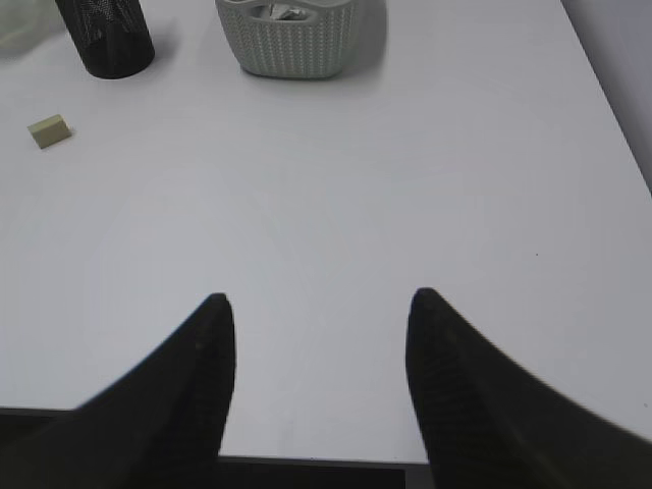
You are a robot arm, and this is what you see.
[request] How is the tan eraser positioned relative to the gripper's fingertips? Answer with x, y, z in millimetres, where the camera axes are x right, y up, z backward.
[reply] (-258, 113, -346)
